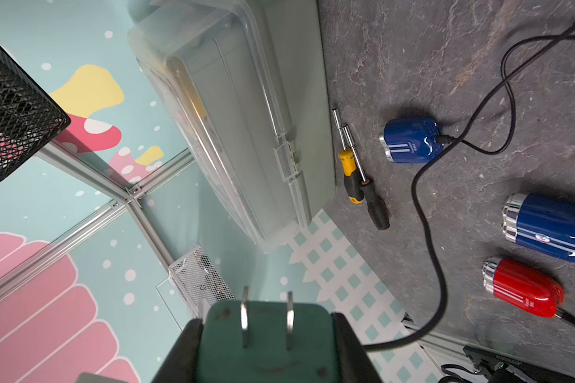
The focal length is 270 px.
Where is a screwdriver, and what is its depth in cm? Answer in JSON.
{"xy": [346, 155], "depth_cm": 46.9}
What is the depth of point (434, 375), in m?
0.741
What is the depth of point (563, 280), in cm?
30.1
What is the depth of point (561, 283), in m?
0.304
